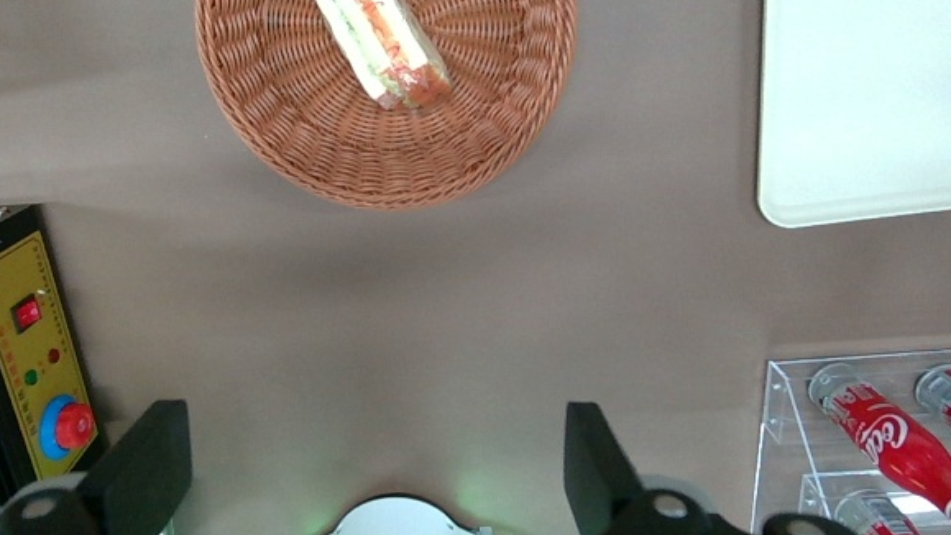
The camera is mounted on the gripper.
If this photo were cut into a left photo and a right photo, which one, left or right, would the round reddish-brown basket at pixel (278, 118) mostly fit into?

left

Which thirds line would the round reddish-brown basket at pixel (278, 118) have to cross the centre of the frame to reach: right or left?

right

